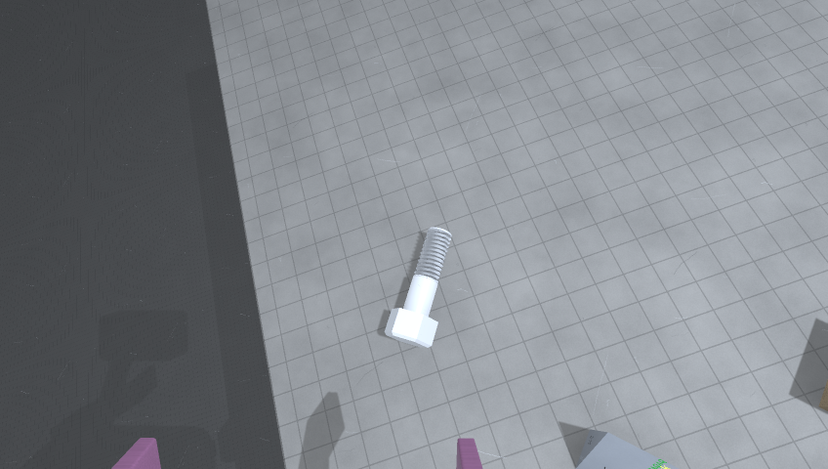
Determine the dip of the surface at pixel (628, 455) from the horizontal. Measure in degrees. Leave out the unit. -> 60
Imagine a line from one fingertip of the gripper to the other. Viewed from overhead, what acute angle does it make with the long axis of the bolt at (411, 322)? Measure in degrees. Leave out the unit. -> 73
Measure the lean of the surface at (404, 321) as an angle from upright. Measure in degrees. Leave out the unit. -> 90
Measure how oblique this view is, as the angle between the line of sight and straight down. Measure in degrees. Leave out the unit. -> 23
